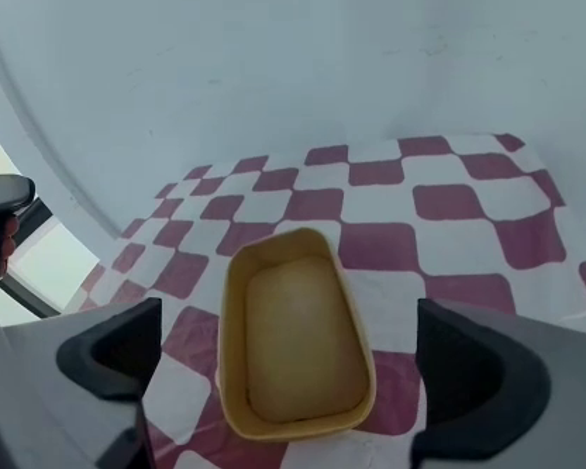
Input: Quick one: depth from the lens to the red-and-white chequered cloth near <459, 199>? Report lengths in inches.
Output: About 8.8 inches.
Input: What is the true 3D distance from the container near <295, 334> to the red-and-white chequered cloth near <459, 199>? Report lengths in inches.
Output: About 9.7 inches.
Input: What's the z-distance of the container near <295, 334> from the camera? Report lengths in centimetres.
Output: About 19.8 centimetres.
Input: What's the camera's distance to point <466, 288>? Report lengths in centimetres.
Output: About 16.7 centimetres.
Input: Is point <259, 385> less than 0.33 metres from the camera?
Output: Yes.
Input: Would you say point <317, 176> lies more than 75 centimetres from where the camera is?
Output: No.
